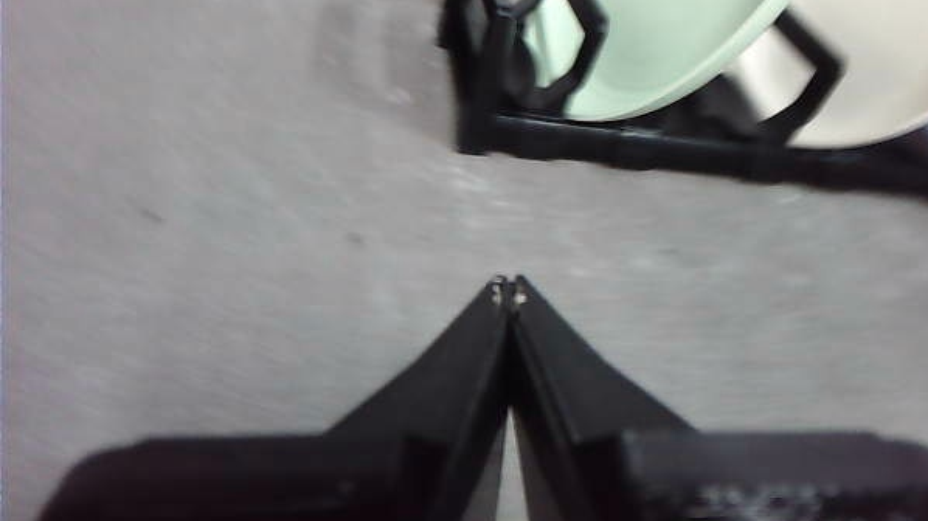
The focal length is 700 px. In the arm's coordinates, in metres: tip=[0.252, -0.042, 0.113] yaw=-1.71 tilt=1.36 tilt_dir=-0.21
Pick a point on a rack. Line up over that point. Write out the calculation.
Rack: pixel (711, 134)
Spot straight below the gripper: below the image
Gap right in the image ≈ 0.150 m
Gap up in the image ≈ 0.256 m
Image right, in the arm's axes = (cos(yaw), sin(yaw)) = (cos(-1.71), sin(-1.71)) = (-0.139, -0.990)
Image up, in the arm's axes = (-sin(yaw), cos(yaw)) = (0.990, -0.139)
Move = gap right * image right + gap up * image up = 0.150 * (-0.139, -0.990) + 0.256 * (0.990, -0.139) = (0.233, -0.184) m
Goal = tip + move = (0.252, -0.042) + (0.233, -0.184) = (0.485, -0.226) m
Length of the move = sqrt(0.233^2 + (-0.184)^2) = 0.297 m
Lined up before moving (within 0.02 m)? 0.297 >= 0.02, so no
